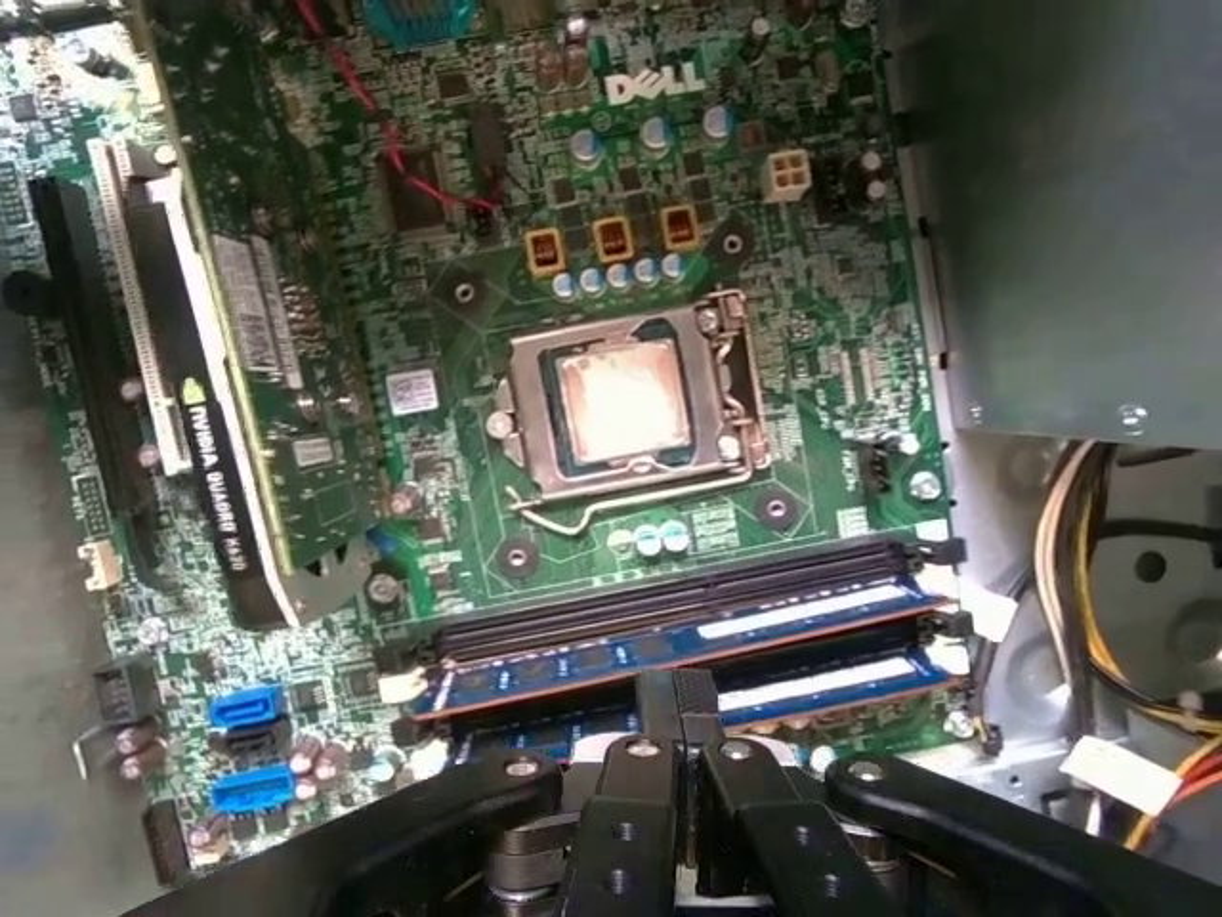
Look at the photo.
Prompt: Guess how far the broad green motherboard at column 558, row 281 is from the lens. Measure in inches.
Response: 7.9

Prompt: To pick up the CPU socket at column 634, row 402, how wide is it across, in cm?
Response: 4.6

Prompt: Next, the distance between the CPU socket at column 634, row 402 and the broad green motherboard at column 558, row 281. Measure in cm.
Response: 3.8

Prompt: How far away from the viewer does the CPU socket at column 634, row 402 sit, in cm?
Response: 20.7

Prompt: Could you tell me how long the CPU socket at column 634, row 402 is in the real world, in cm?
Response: 7.5

